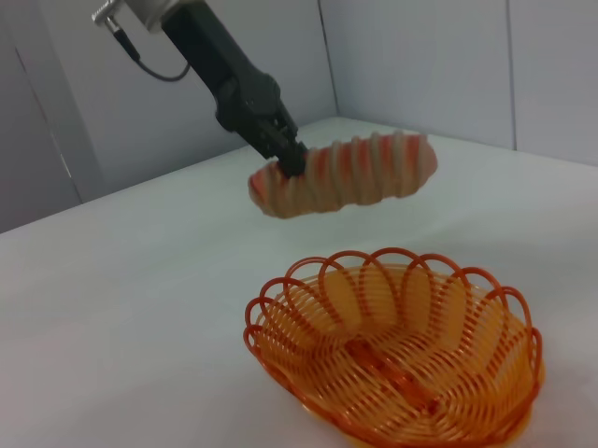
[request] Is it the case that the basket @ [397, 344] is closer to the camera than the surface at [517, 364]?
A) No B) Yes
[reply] A
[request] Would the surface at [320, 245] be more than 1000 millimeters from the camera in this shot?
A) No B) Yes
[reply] A
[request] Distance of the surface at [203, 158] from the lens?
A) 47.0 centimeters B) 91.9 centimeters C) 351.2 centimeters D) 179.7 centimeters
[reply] B
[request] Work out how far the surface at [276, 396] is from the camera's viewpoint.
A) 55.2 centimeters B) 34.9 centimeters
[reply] B
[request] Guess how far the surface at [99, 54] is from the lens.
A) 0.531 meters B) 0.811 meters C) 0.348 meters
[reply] B
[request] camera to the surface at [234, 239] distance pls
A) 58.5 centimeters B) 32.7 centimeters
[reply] A
